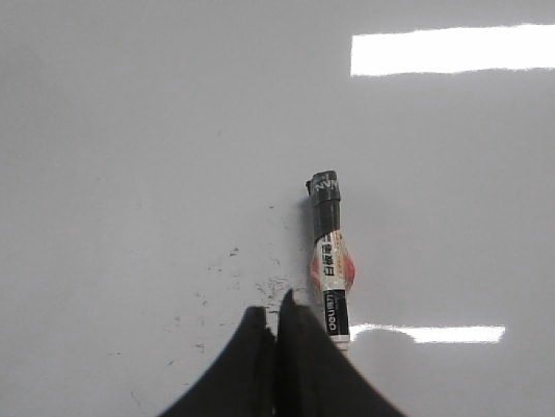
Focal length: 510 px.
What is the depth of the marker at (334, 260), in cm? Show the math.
Physical size ≈ 2.7 cm
Opposite edges: (311, 261), (352, 260)
Size in the image = √((352 - 311)² + (261 - 260)²) = 41 px
Distance = focal length × physical size / size in the image = 510 × 2.7 / 41 = 33.6 cm
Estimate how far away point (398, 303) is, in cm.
33.9
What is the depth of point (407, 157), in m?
0.365
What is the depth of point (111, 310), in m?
0.346
